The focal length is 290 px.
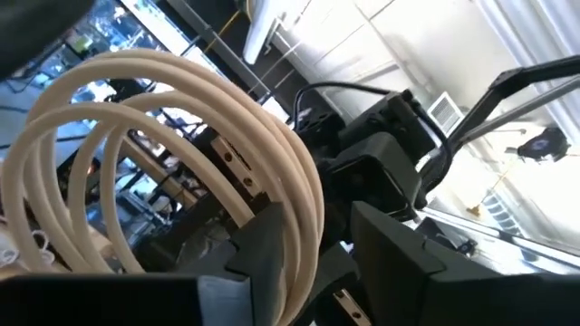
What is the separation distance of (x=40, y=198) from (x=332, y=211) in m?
0.150

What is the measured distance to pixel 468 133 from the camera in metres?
0.749

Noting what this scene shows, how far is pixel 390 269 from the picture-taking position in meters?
0.073

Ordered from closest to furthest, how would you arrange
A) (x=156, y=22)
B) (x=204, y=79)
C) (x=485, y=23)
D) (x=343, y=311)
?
(x=204, y=79)
(x=343, y=311)
(x=485, y=23)
(x=156, y=22)

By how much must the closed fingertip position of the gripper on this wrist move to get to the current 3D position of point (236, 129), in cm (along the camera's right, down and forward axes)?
(-3.0, -3.3, -0.2)

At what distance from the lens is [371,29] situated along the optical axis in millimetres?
3001

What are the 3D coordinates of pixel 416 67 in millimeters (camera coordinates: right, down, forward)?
(1280, -1014, 3001)

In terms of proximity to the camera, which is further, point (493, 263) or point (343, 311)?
point (493, 263)

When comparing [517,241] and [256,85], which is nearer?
[517,241]

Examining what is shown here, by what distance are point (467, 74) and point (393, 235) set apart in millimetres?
3065

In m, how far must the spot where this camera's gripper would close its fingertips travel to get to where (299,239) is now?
0.012

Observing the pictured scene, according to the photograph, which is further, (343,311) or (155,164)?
(155,164)

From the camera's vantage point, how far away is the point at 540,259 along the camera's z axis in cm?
327.6

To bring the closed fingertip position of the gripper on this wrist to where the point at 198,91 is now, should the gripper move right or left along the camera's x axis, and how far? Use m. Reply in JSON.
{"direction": "left", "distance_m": 0.044}

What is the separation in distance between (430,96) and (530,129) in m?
0.891

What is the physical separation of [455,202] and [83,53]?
5.200 m

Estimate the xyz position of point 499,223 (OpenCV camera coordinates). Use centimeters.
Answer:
(232.6, 64.1, 325.0)

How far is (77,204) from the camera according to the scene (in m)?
0.136

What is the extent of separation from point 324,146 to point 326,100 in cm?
480.1

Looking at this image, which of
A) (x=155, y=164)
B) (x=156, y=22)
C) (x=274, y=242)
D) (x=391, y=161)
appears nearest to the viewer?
(x=274, y=242)

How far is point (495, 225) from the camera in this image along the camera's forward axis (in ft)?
10.758

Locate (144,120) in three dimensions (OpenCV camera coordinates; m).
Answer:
(-0.055, -0.017, 0.109)

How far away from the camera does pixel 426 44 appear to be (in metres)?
2.680

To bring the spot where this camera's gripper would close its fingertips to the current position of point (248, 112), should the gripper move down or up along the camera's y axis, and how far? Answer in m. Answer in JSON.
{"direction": "up", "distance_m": 0.039}

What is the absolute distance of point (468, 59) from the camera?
8.060ft

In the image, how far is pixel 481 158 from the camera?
3.176 m

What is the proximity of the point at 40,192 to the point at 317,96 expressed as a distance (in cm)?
493.3
